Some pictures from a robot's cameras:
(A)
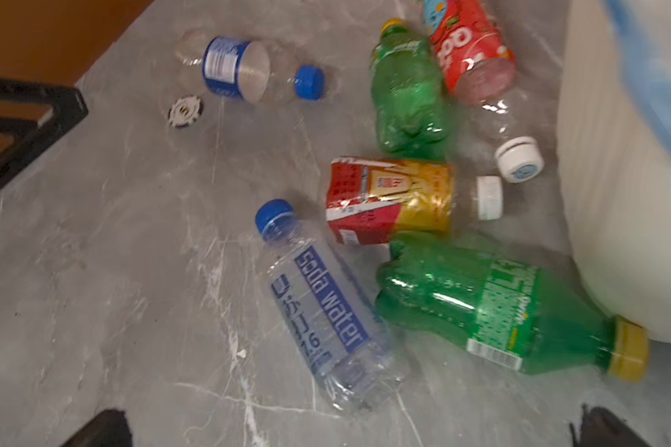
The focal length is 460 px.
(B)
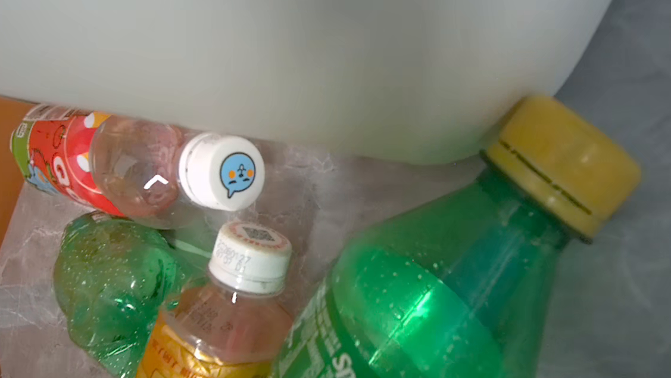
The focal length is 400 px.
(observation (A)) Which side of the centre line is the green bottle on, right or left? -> right
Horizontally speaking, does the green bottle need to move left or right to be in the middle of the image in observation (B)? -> right
